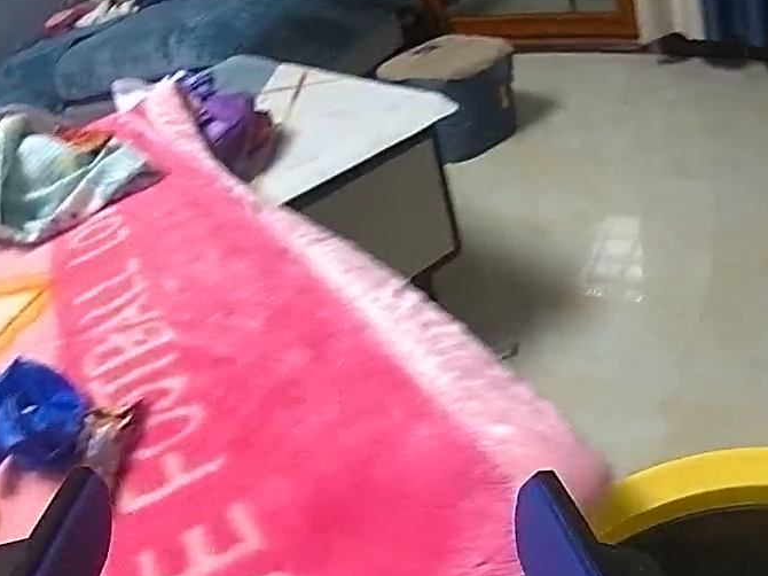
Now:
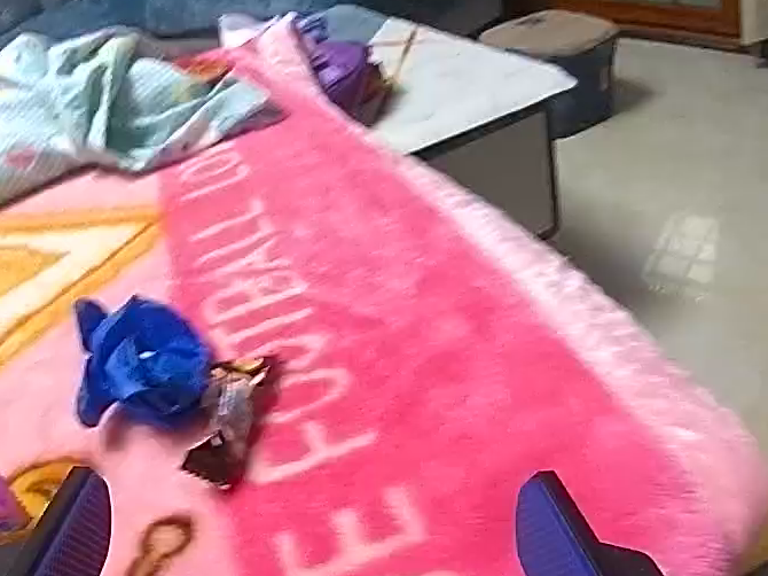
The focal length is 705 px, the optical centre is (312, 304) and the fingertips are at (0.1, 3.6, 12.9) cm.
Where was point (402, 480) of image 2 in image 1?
[244, 496]
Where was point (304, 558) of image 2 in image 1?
[162, 572]
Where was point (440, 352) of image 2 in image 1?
[283, 380]
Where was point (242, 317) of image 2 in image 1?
[116, 368]
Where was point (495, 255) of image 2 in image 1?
[338, 285]
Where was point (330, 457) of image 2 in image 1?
[185, 483]
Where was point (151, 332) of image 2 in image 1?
[34, 388]
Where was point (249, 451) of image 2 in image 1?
[118, 485]
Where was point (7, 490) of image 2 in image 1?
out of view
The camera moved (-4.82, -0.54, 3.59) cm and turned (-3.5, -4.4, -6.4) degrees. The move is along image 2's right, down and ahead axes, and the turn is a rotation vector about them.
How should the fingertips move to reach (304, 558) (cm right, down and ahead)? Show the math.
Same point in image 1: (162, 572)
Lens distortion: too large to triangulate
Depth ≈ 24.3 cm
Right of the camera ≈ -0.3 cm
Down from the camera ≈ 9.1 cm
Offset = (right, down, depth) - fingertips = (-0.3, 9.1, 24.3) - (0.1, 3.6, 12.9) = (-0.4, 5.5, 11.4) cm
Between the fingers? no
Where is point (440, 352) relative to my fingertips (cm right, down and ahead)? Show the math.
Same point in image 1: (283, 380)
Lens distortion: small
Without the rotation = (283, 380) rotated by (3.5, 4.4, 6.4) degrees = (331, 336)
Shift in x = 331 - 440 = -109 px
Pixels from centre = 331 - 312 = 19 px
Depth = (focal length · move right - pixels from centre · move ahead) / shift = (705 · (-4.82) - 19 · 3.59) / (-109) = (-3398.1 - 68.21) / (-109) = -3466.31 / (-109) = 31.8 cm
Right of the camera = (x - centre x) · depth / focal length = (440 - 312) · 31.8 / 705 = 5.8 cm
Down from the camera = (y - centre y) · depth / focal length = (352 - 304) · 31.8 / 705 = 2.2 cm
Offset = (right, down, depth) - fingertips = (5.8, 2.2, 31.8) - (0.1, 3.6, 12.9) = (5.7, -1.4, 18.9) cm
Between the fingers? no
